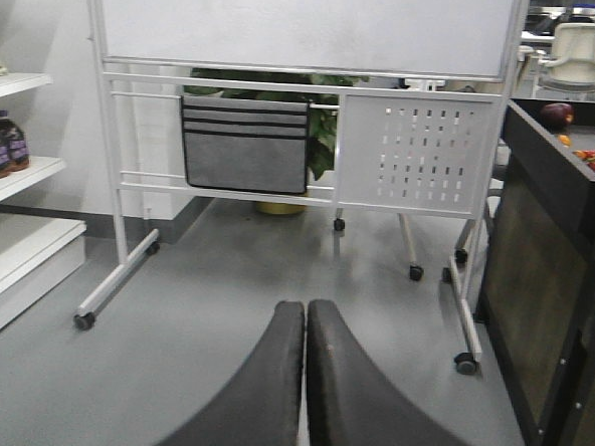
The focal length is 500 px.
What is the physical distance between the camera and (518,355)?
132.6 cm

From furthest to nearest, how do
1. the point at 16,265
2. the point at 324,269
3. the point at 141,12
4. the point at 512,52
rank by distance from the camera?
1. the point at 324,269
2. the point at 16,265
3. the point at 141,12
4. the point at 512,52

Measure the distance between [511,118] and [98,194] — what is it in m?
1.648

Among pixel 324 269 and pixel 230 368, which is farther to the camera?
pixel 324 269

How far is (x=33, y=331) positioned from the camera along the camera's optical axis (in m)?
1.642

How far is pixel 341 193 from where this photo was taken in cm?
161.9

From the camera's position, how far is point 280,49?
1.465 meters

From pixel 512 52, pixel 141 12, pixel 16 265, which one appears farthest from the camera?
pixel 16 265

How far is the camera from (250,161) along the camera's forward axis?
1.606 metres

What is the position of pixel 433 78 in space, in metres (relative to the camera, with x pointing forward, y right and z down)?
(1.420, 0.390, -0.413)

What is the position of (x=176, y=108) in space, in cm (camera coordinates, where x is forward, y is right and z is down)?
(198.3, -48.0, -45.3)

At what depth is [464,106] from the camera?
1.438m

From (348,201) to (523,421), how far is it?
784 millimetres

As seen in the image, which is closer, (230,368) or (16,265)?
(230,368)

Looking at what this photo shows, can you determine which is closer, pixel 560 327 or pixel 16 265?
pixel 560 327

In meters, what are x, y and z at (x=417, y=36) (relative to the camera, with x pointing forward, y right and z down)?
(1.389, 0.336, -0.522)

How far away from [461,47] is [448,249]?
3.508ft

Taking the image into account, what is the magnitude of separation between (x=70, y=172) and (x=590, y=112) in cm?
194.0

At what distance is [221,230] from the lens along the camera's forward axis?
234.4cm

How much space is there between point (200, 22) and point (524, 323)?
4.037 ft

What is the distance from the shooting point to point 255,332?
5.408 ft

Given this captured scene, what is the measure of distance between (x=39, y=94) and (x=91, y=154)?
293mm

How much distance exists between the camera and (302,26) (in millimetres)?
1427
